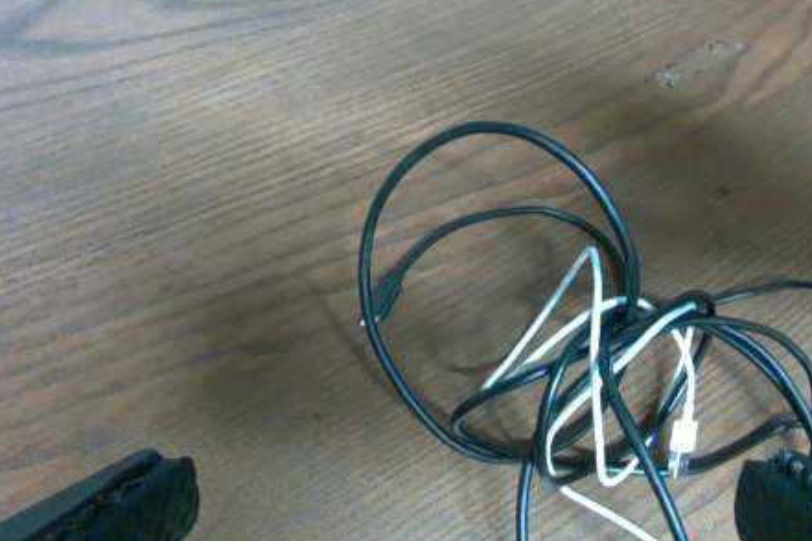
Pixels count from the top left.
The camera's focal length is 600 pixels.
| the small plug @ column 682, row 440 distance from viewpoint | 29.7cm |
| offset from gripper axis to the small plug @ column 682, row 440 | 10.5cm to the right, 13.2cm down |
